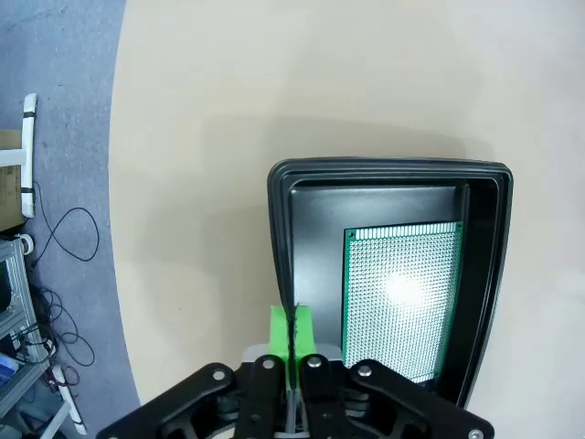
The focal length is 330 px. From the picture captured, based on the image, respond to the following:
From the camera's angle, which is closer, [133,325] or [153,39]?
[153,39]

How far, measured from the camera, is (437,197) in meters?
0.166

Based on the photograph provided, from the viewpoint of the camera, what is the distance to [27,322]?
38.38 inches

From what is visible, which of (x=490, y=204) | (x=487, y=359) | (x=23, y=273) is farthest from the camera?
(x=23, y=273)

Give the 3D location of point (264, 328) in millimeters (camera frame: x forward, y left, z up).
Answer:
(200, 18, -66)

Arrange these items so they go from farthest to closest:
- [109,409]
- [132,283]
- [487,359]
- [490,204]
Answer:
[109,409] > [487,359] > [132,283] > [490,204]

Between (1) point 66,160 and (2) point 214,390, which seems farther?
(1) point 66,160

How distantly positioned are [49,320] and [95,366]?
290 millimetres

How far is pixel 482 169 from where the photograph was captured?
14.1 centimetres

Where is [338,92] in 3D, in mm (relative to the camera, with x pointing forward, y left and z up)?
(169, -25, 72)

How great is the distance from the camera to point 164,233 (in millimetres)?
184

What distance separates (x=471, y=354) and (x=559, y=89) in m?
0.199

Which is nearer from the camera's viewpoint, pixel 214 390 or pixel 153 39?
pixel 214 390

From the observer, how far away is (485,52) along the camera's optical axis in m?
0.164

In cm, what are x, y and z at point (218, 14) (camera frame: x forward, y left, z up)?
(15.6, 4.1, 11.8)

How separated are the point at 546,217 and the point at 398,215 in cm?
13.4

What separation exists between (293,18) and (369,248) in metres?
0.132

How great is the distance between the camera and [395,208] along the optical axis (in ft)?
0.535

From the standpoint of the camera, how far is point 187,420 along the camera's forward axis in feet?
0.264

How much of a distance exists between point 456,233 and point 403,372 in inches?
3.67

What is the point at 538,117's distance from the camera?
174 millimetres

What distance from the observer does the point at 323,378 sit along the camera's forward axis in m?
0.097

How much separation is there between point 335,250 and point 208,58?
124 mm
